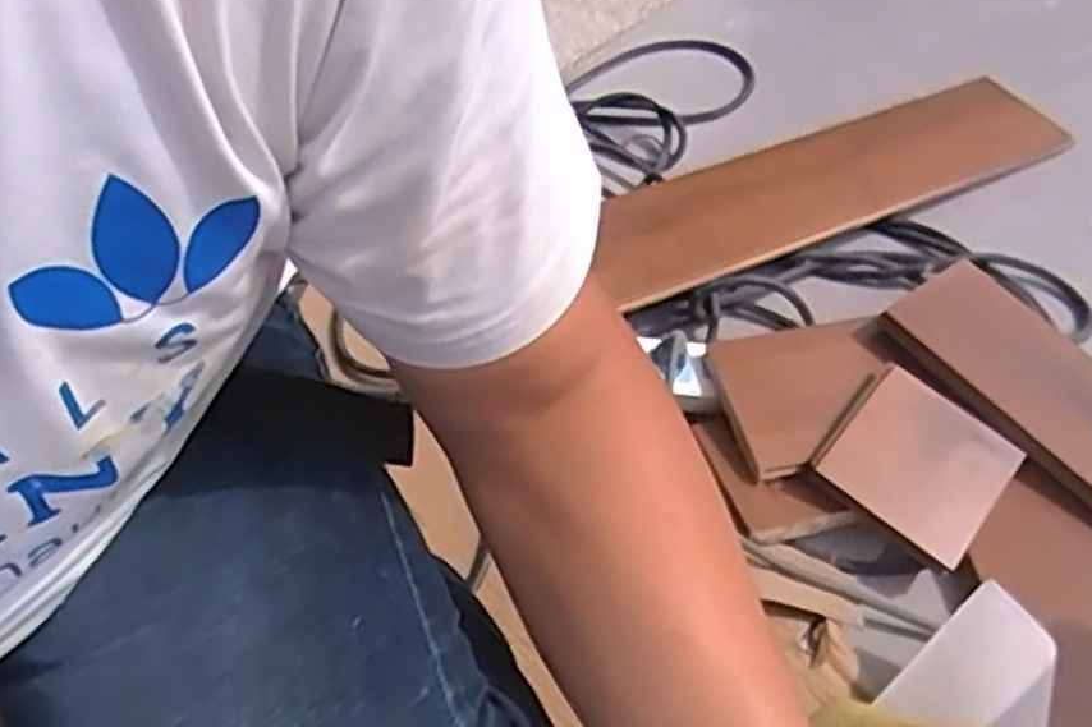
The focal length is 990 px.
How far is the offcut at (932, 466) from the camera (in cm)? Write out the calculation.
Opposite edges: (846, 412), (988, 514)
Physical size: about 13.2 cm
Apparent size = sqrt((988 - 846)^2 + (514 - 412)^2) = 175 px
Depth = focal length * physical size / apparent size = 990 * 13.2 / 175 = 74.7 cm
